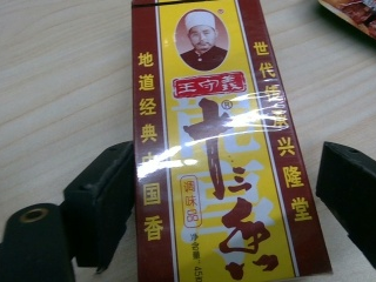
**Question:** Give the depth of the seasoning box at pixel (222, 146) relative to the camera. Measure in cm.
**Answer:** 8.8 cm

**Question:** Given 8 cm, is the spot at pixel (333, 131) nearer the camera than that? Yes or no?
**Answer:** no

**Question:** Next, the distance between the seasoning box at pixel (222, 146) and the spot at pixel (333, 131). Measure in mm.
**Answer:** 60 mm

